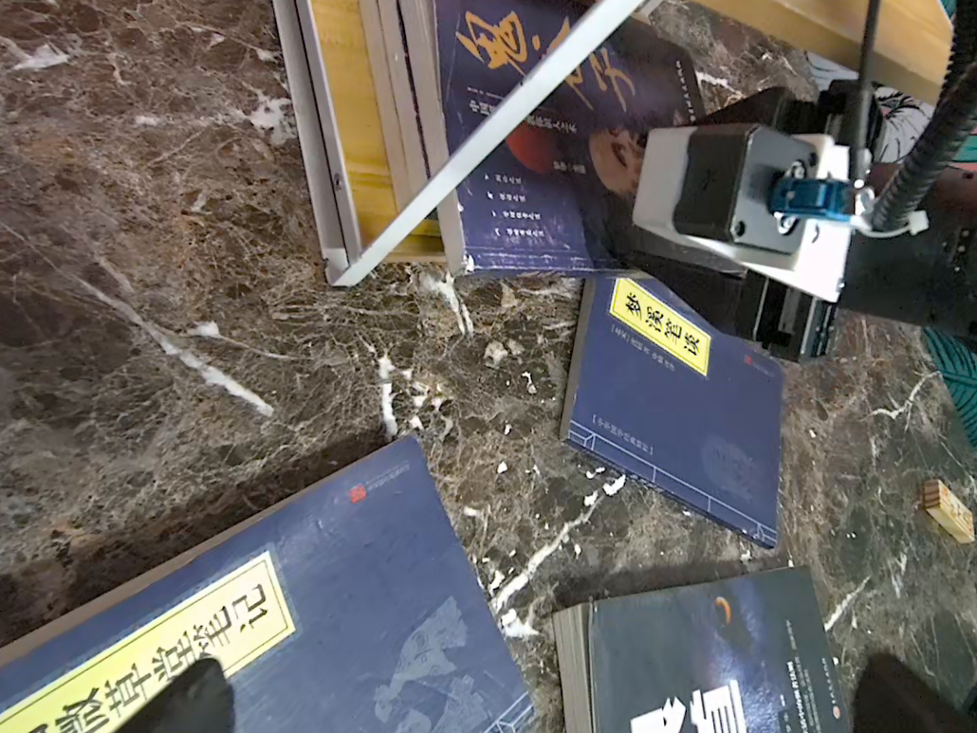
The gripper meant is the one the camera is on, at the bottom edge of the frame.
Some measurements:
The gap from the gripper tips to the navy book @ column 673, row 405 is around 33.3cm.
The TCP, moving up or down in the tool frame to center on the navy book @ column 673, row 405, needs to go 14.2cm down.
